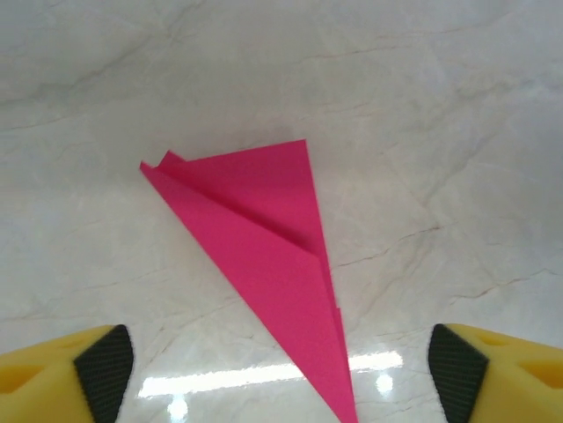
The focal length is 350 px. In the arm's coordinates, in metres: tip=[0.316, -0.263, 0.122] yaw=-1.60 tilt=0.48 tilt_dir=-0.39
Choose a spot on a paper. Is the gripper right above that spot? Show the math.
Paper: at (247, 204)
Where the gripper would land: (244, 274)
Gap right in the picture ≈ 0.002 m
Gap up in the picture ≈ 0.039 m
Picture right, in the arm's axes = (cos(yaw), sin(yaw)) = (cos(-1.60), sin(-1.60)) = (-0.029, -1.000)
Picture up, in the arm's axes = (-sin(yaw), cos(yaw)) = (1.000, -0.029)
Move = gap right × picture right + gap up × picture up = 0.002 × (-0.029, -1.000) + 0.039 × (1.000, -0.029) = (0.039, -0.003) m
New position = tip + move = (0.316, -0.263) + (0.039, -0.003) = (0.355, -0.266) m
Length of the move = √(0.039² + (-0.003)²) = 0.039 m
Lined up (within 0.02 m)? 0.039 ≥ 0.02, so no
